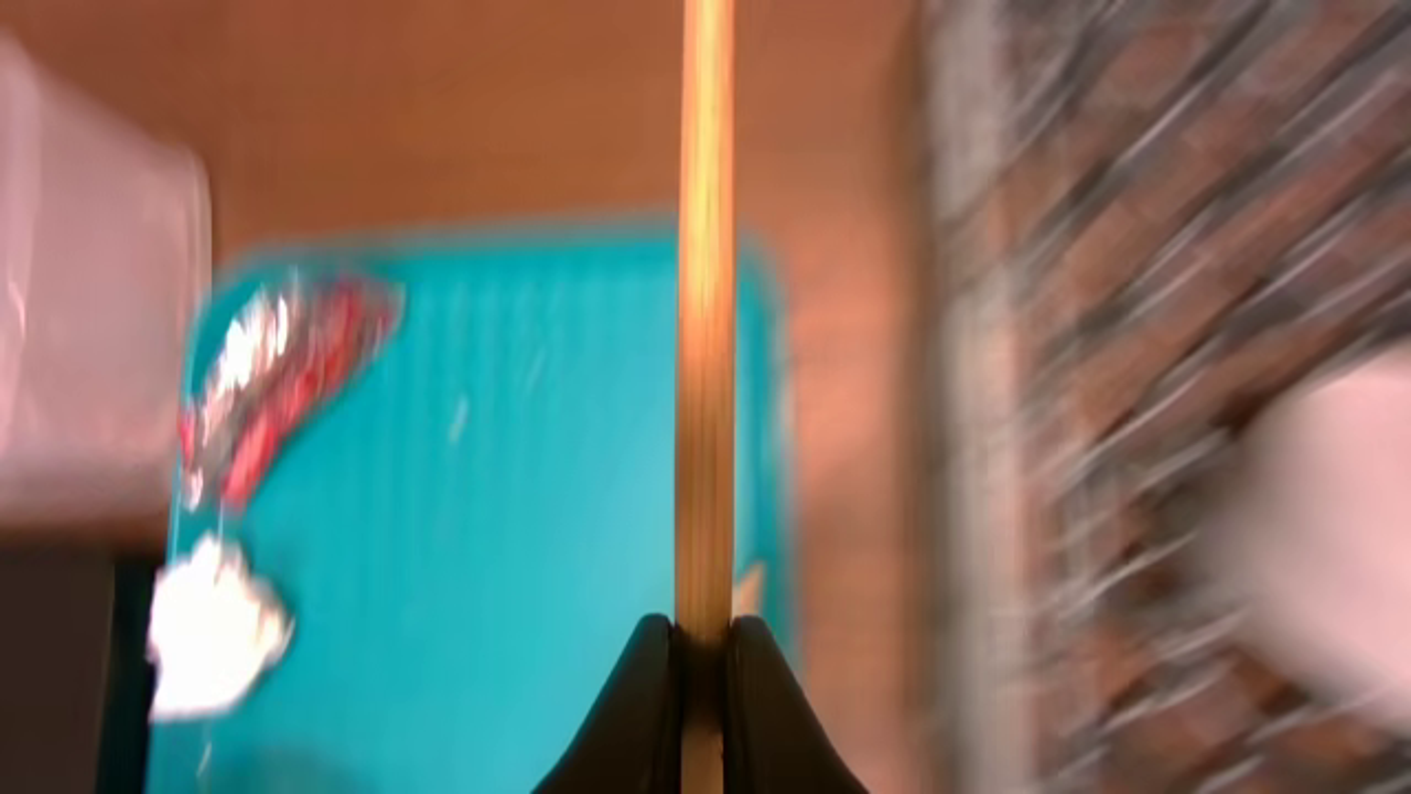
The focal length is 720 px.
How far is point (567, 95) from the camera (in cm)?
36.3
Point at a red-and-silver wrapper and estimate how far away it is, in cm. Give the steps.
Location: (305, 334)
Opposite edges: (184, 476), (354, 277)
Size in the image = √((354 - 184)² + (476 - 277)²) = 262 px
Real size ≈ 12.5 cm
Distance = focal length × real size / size in the image = 720 × 12.5 / 262 = 34.4 cm
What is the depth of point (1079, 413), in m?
0.289
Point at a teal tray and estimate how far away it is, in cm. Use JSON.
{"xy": [453, 530], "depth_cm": 33.8}
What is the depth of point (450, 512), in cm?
34.0
